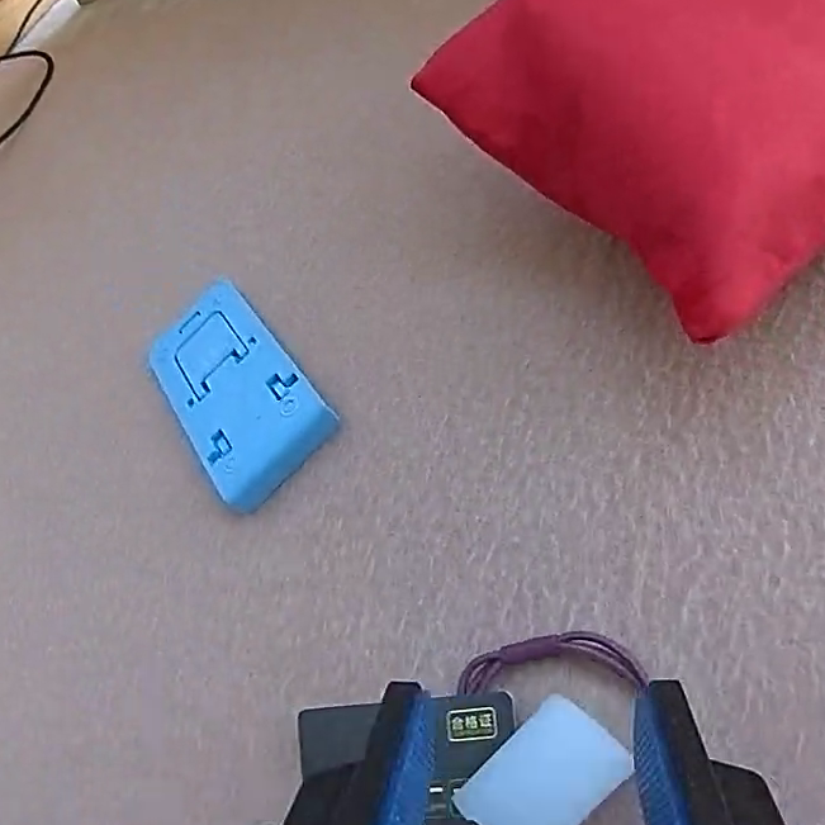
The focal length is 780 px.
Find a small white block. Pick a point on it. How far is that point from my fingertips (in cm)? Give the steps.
Where the fingertips would meet: at (537, 718), depth ≈ 12.9 cm
Small white block: at (537, 787), depth ≈ 14.8 cm
Forward = object depth - fingertip depth = 14.8 - 12.9 = 1.9 cm
Right of the fingertips ≈ 0.0 cm
Down from the fingertips ≈ 2.0 cm
Total distance = sqrt(forward^2 + right^2 + down^2) = sqrt(1.9^2 + 0.0^2 + 2.0^2) = 2.8 cm
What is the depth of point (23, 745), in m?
0.195
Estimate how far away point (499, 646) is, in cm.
16.5
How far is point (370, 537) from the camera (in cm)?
18.4
